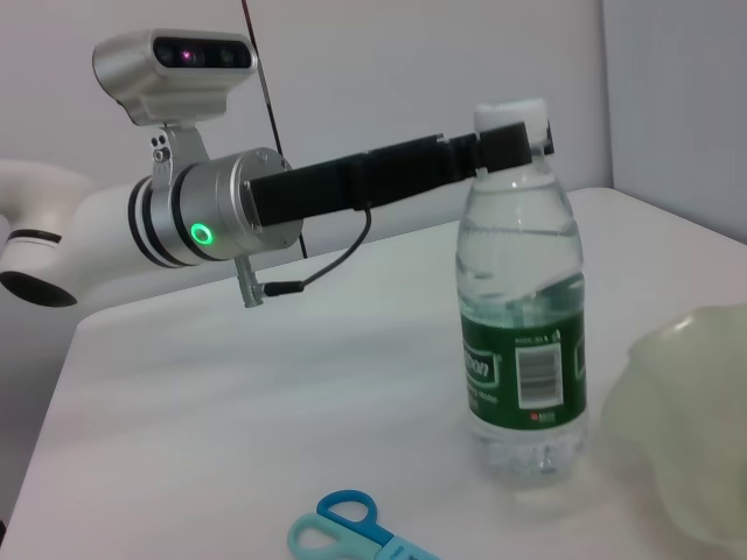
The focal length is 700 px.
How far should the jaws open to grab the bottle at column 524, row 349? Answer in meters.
About 0.057 meters.
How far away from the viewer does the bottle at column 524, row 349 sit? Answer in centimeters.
About 32.2 centimeters.
